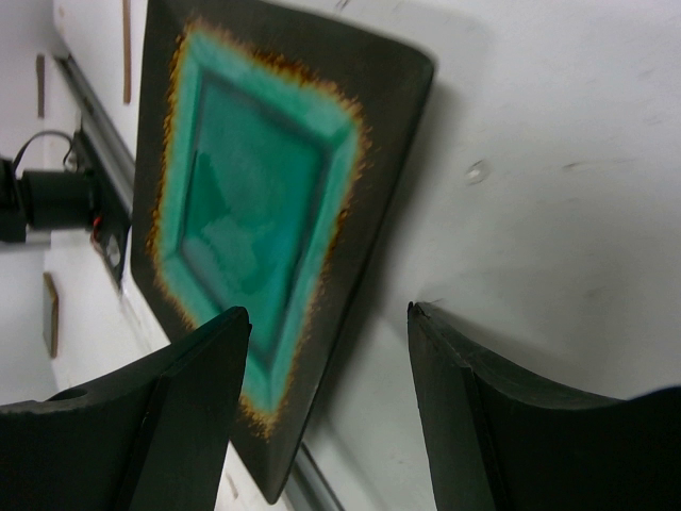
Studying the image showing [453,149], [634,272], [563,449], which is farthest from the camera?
[453,149]

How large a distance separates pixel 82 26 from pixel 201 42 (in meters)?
0.322

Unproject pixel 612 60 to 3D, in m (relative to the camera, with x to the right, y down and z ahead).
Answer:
(0.064, -0.047, 0.098)

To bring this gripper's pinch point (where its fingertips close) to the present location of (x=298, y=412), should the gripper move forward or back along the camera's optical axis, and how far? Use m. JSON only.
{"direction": "forward", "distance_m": 0.034}

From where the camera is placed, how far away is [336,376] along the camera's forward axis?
190 mm

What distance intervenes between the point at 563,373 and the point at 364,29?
116 millimetres

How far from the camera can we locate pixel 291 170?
18.3 centimetres

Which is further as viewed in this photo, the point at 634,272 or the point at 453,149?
the point at 453,149

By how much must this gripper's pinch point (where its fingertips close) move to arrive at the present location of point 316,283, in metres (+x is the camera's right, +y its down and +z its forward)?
(-0.006, -0.009, 0.026)

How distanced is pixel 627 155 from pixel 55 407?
0.125 metres

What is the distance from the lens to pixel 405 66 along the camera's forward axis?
11.9cm

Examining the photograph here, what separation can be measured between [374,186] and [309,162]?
0.045m

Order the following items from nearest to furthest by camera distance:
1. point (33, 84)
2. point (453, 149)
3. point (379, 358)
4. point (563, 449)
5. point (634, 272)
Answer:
1. point (563, 449)
2. point (634, 272)
3. point (453, 149)
4. point (379, 358)
5. point (33, 84)

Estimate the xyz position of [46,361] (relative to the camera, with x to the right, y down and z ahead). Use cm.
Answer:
(-61.6, 21.4, 86.4)

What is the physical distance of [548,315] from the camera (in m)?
0.117

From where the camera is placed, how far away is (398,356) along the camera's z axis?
6.31 inches

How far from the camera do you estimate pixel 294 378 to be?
0.622 feet

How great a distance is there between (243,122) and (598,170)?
6.21 inches

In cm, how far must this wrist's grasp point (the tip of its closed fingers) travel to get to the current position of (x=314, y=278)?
2.9

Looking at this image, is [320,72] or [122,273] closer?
[320,72]

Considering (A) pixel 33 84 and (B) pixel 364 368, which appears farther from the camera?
(A) pixel 33 84

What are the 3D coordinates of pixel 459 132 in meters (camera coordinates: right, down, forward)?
(0.036, -0.039, 0.130)

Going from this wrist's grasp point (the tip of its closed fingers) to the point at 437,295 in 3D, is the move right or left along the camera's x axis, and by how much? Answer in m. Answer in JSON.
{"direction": "right", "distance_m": 0.038}

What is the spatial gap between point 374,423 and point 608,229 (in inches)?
4.62

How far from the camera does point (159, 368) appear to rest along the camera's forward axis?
8.8cm

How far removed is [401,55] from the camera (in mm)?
119

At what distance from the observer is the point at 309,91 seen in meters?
0.160
